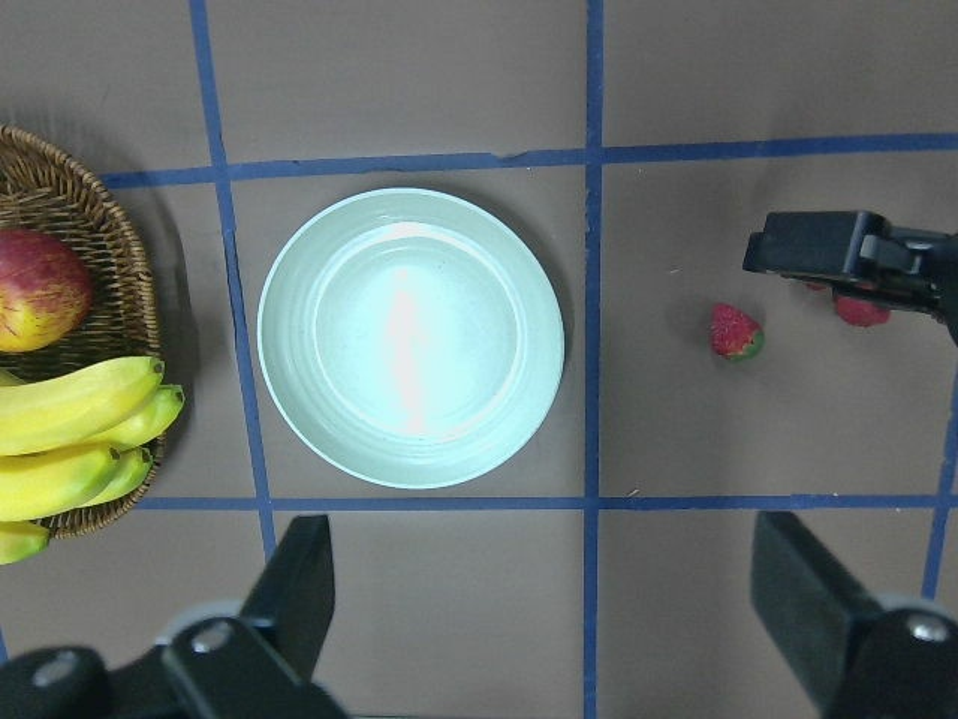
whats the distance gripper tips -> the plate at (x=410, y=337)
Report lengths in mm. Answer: That's about 316 millimetres.
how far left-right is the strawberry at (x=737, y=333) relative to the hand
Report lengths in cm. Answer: Around 13.3 centimetres right.
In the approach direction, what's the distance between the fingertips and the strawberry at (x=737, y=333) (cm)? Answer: Approx. 27.8 centimetres.
